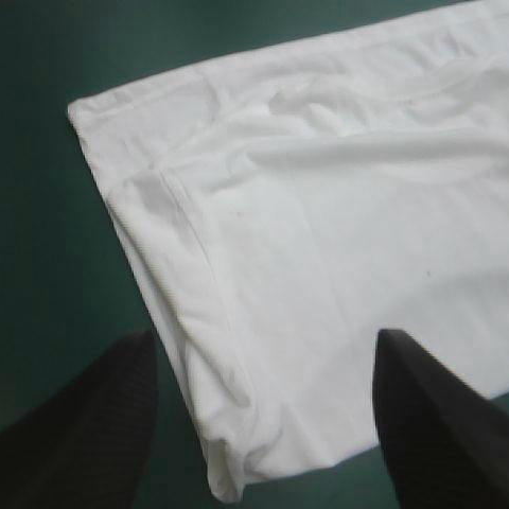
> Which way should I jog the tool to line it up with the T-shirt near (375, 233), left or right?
right
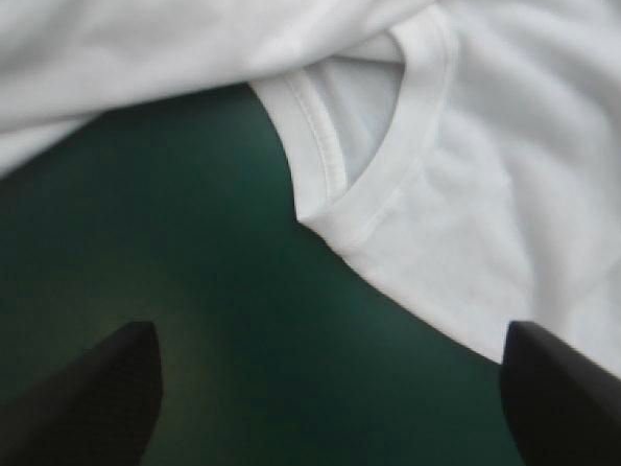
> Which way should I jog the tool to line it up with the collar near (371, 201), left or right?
right
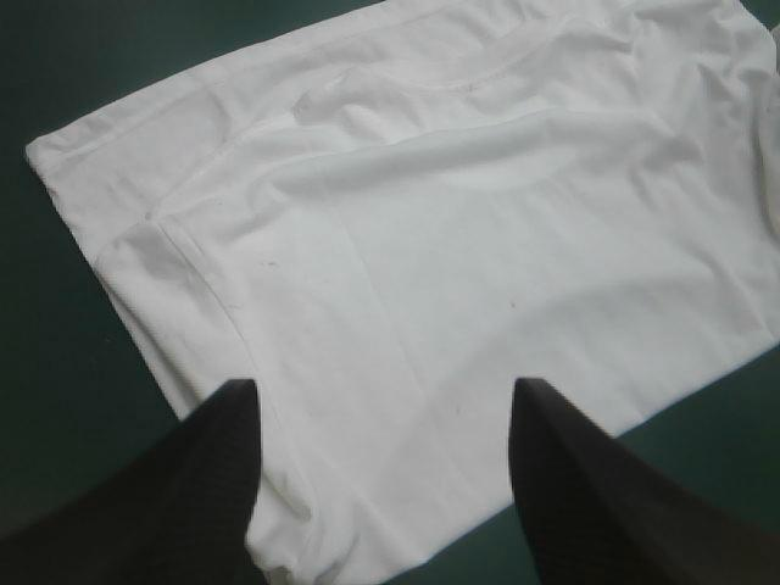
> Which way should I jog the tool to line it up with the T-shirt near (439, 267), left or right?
right
